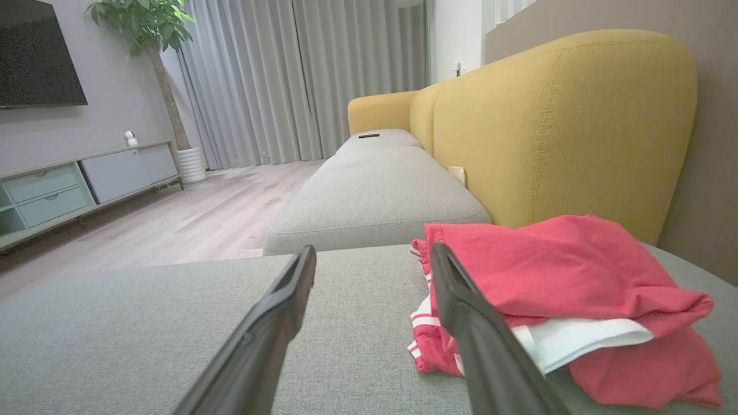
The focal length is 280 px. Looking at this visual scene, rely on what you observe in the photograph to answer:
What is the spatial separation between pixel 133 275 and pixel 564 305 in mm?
602

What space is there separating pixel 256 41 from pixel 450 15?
232.4cm

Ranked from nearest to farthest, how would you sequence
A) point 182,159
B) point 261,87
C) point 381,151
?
point 381,151 < point 182,159 < point 261,87

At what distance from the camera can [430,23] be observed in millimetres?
2956

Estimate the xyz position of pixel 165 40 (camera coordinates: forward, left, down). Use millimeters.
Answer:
(2597, 1930, -1804)

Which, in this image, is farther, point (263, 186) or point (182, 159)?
point (182, 159)

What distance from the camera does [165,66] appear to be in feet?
10.253

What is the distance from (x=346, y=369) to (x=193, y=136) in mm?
4191

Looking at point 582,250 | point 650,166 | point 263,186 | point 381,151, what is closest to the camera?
point 582,250

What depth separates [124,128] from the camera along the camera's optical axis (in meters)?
2.581

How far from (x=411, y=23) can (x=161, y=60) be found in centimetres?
270.9

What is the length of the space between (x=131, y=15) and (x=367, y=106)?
2.287 meters

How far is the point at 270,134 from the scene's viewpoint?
3696 mm

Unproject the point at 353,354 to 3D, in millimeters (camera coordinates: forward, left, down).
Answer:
(246, 14, 108)

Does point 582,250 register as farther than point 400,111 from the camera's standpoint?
No

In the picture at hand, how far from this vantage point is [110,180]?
207.2 cm

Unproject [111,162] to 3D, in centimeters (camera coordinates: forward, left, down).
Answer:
(208.8, 195.5, -51.3)

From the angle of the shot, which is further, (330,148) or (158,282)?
(330,148)

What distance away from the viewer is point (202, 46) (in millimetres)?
3315

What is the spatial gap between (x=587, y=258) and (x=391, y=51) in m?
3.724

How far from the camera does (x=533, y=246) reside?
0.784 feet

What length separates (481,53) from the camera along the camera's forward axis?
1598mm

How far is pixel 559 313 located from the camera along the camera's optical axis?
0.198 metres
